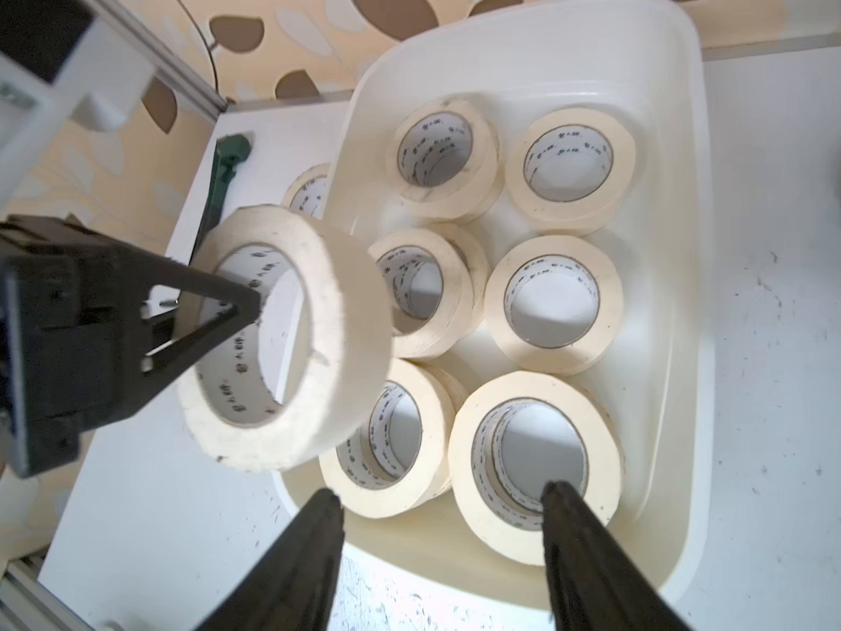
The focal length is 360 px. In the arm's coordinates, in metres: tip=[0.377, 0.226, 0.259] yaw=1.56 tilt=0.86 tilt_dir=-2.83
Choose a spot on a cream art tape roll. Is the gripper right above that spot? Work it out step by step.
Cream art tape roll: pixel (552, 296)
Where the gripper would land: (529, 464)
Offset right in the picture ≈ 0.033 m
Offset up in the picture ≈ 0.143 m
Picture right, in the arm's axes = (cos(yaw), sin(yaw)) = (cos(1.56), sin(1.56)) = (0.011, 1.000)
Picture up, in the arm's axes = (-sin(yaw), cos(yaw)) = (-1.000, 0.011)
Move = offset right · picture right + offset up · picture up = 0.033 · (0.011, 1.000) + 0.143 · (-1.000, 0.011) = (-0.143, 0.035) m
New position = tip + move = (0.377, 0.226) + (-0.143, 0.035) = (0.234, 0.261) m
Distance to move = √((-0.143)² + 0.035²) = 0.147 m
Lined up (within 0.02 m)? 0.147 ≥ 0.02, so no
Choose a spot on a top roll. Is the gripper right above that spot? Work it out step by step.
Top roll: pixel (450, 134)
Where the gripper would land: (529, 464)
Offset right in the picture ≈ -0.054 m
Offset up in the picture ≈ 0.308 m
Picture right, in the arm's axes = (cos(yaw), sin(yaw)) = (cos(1.56), sin(1.56)) = (0.011, 1.000)
Picture up, in the arm's axes = (-sin(yaw), cos(yaw)) = (-1.000, 0.011)
Move = offset right · picture right + offset up · picture up = -0.054 · (0.011, 1.000) + 0.308 · (-1.000, 0.011) = (-0.309, -0.051) m
New position = tip + move = (0.377, 0.226) + (-0.309, -0.051) = (0.068, 0.175) m
Distance to move = √((-0.309)² + (-0.051)²) = 0.313 m
Lined up (within 0.02 m)? 0.313 ≥ 0.02, so no
